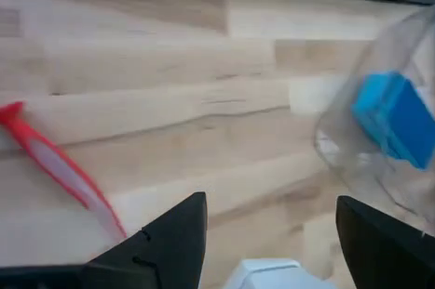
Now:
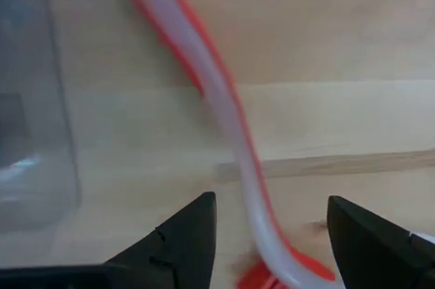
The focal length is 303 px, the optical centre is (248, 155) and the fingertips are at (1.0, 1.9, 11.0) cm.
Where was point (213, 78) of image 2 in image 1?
[92, 197]
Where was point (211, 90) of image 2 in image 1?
[92, 204]
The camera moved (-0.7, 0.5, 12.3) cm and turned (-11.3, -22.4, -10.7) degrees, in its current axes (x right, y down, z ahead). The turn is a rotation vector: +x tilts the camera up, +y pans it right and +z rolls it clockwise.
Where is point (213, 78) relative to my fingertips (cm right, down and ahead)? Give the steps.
Match in image 1: (92, 197)
Lens distortion: small
Corrected for the turn = (92, 197) rotated by (11.3, 22.4, 10.7) degrees = (223, 119)
Disparity in y = 119 - 78 = 41 px
Pixels from centre = 119 - 155 = -36 px
Depth = (focal length * move down - pixels from centre * move ahead) / disparity = (303 * 0.5 - (-36) * 12.3) / 41 = (151.5 - (-442.8)) / 41 = 594.3 / 41 = 14.5 cm
Right of the camera = (x - centre x) * depth / focal length = (213 - 248) * 14.5 / 303 = -1.7 cm
Down from the camera = (y - centre y) * depth / focal length = (78 - 155) * 14.5 / 303 = -3.7 cm
From the fingertips = (right, down, depth) - fingertips = (-1.7, -3.7, 14.5) - (1.0, 1.9, 11.0) = (-2.7, -5.6, 3.5) cm
Would the fingertips close on that exact spot? no
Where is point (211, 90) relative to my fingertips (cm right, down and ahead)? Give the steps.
Match in image 1: (92, 204)
Lens distortion: small
Corrected for the turn = (92, 204) rotated by (11.3, 22.4, 10.7) degrees = (222, 125)
Disparity in y = 125 - 90 = 35 px
Pixels from centre = 125 - 155 = -30 px
Depth = (focal length * move down - pixels from centre * move ahead) / disparity = (303 * 0.5 - (-30) * 12.3) / 35 = (151.5 - (-369)) / 35 = 520.5 / 35 = 14.9 cm
Right of the camera = (x - centre x) * depth / focal length = (211 - 248) * 14.9 / 303 = -1.8 cm
Down from the camera = (y - centre y) * depth / focal length = (90 - 155) * 14.9 / 303 = -3.2 cm
From the fingertips = (right, down, depth) - fingertips = (-1.8, -3.2, 14.9) - (1.0, 1.9, 11.0) = (-2.8, -5.1, 3.9) cm
Would the fingertips close on that exact spot? no
